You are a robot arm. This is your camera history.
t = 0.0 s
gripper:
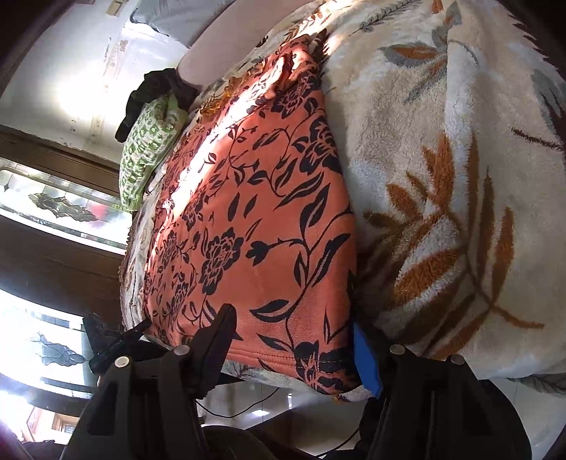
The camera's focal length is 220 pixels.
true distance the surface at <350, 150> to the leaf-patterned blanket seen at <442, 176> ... 75 mm
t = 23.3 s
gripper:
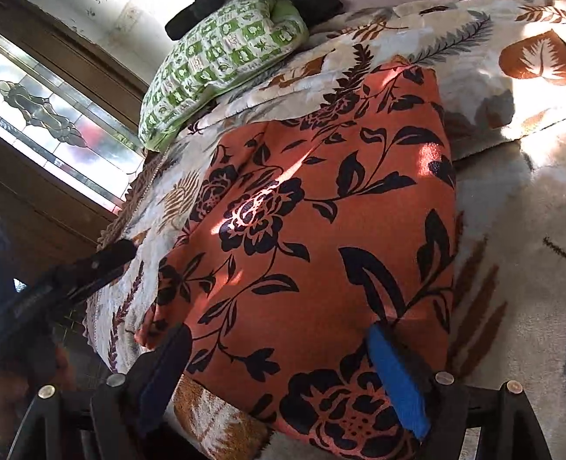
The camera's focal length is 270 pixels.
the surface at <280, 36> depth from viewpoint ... 412 mm
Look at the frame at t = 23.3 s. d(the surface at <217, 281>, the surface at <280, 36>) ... 461 mm
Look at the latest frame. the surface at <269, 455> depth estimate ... 141 mm
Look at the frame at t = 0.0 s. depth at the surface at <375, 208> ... 119 mm
